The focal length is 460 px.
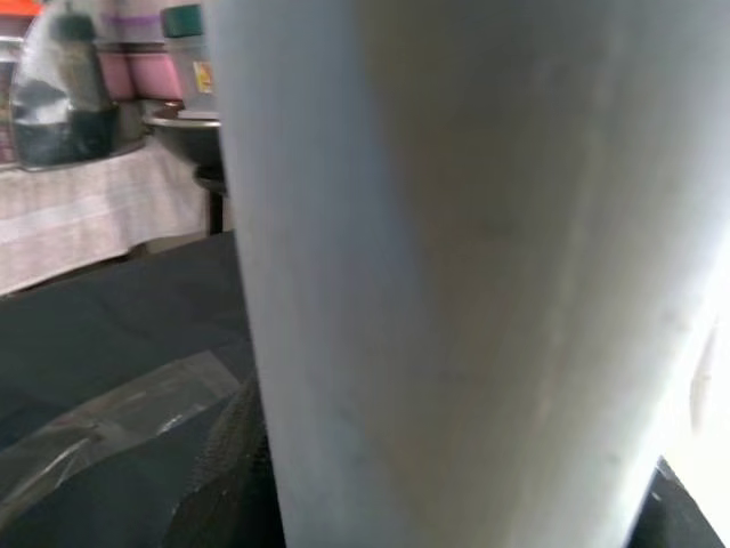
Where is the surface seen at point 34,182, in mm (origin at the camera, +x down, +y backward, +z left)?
(-132, -651, 478)

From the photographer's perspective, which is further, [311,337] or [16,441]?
[16,441]

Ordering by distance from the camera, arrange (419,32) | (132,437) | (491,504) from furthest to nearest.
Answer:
(132,437), (491,504), (419,32)

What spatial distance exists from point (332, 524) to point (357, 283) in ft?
0.12

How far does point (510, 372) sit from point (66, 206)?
79.9 centimetres

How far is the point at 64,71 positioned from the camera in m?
0.67

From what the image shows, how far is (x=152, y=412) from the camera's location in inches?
11.78

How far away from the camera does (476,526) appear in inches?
2.42

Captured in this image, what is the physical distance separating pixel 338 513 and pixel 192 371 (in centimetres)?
29.8

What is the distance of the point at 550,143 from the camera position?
0.04 m

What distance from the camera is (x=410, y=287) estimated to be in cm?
4.9

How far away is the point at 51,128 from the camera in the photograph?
0.66 metres

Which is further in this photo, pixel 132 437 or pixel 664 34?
pixel 132 437

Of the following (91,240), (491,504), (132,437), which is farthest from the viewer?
(91,240)

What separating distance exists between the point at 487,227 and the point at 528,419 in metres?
0.03

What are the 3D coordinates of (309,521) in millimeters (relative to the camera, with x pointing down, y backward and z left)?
(35, -65, 8)

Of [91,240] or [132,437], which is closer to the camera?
[132,437]

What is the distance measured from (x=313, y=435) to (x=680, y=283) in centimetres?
4.7

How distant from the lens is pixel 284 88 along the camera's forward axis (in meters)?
0.04

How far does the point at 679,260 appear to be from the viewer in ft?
0.16

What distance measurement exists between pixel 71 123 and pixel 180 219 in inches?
8.74

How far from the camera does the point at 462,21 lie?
0.127ft

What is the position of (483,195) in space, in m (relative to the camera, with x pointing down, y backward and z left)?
(-0.007, -0.044, -0.011)
